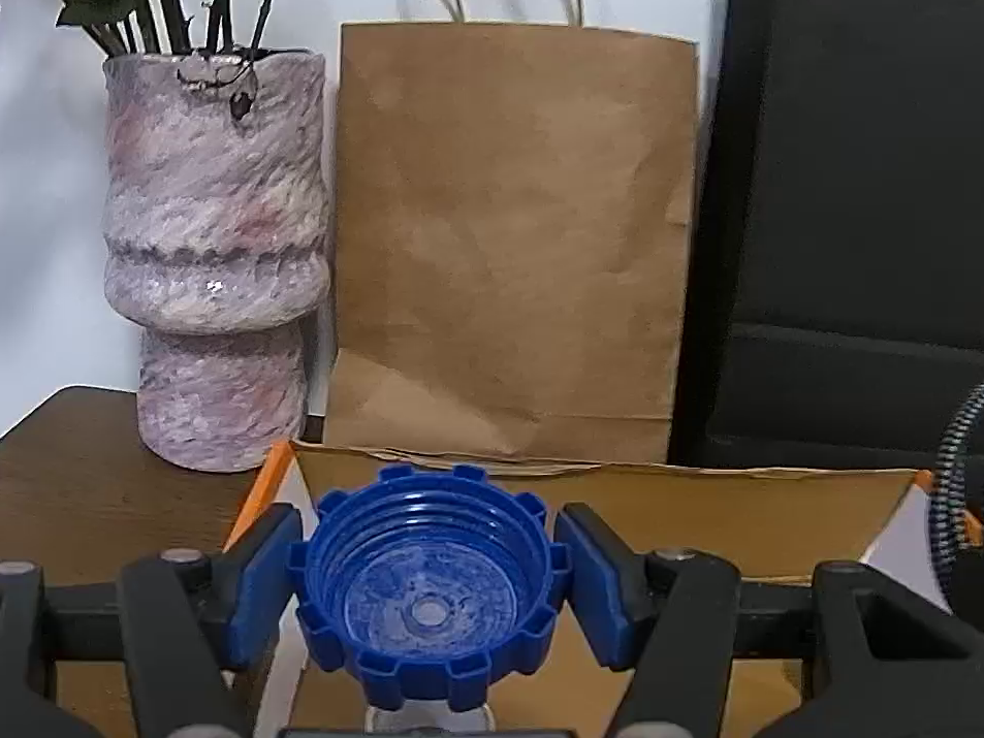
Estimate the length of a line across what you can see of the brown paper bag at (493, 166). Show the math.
True size ≈ 20.4 cm
Endpoints: (338, 158), (691, 177)
Size in pixels = sqrt((691 - 338)^2 + (177 - 158)^2) = 354 px
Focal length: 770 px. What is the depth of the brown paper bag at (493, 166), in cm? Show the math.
Distance = focal length * true size / size in pixels = 770 * 20.4 / 354 = 44.4 cm
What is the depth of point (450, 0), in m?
0.444
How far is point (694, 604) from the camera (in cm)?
8.9
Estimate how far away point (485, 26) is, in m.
0.402
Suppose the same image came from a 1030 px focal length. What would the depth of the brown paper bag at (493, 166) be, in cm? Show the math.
Distance = focal length * true size / size in pixels = 1030 * 20.4 / 354 = 59.4 cm
